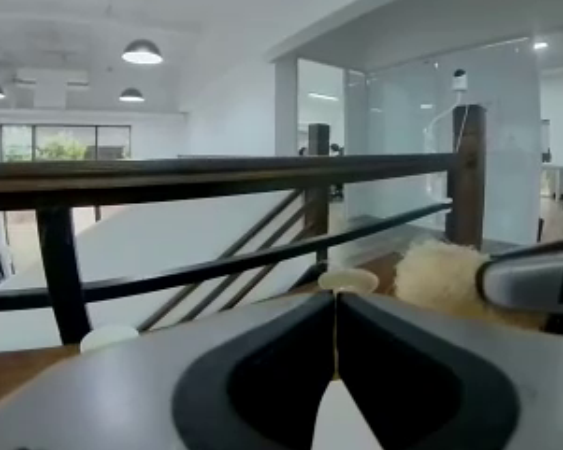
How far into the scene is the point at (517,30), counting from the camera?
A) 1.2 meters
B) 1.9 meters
B)
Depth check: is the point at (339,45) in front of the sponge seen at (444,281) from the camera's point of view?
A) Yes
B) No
B)
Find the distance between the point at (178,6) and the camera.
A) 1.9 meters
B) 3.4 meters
B)
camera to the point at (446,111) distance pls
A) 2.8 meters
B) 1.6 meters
A)
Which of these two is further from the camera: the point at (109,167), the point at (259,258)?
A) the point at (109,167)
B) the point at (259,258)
B)
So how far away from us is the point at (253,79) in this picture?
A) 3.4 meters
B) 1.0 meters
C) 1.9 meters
A)
